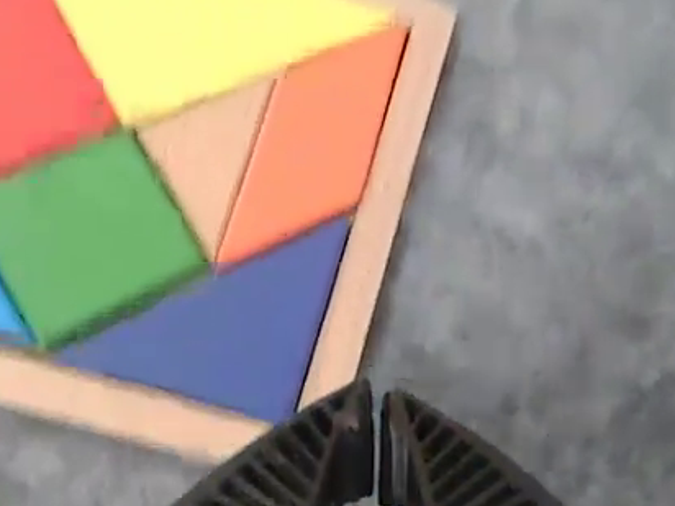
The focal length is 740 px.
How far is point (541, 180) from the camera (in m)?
0.185
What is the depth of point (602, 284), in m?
0.179
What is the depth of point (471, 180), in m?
0.182
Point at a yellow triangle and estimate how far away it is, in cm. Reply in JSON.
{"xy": [176, 22], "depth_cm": 16.8}
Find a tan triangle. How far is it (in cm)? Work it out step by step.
Location: (200, 144)
Opposite edges: (139, 135), (243, 169)
Span in the image = √((243 - 139)² + (169 - 135)²) = 109 px
True span ≈ 2.3 cm
Depth = focal length × true span / span in the image = 740 × 2.3 / 109 = 15.6 cm
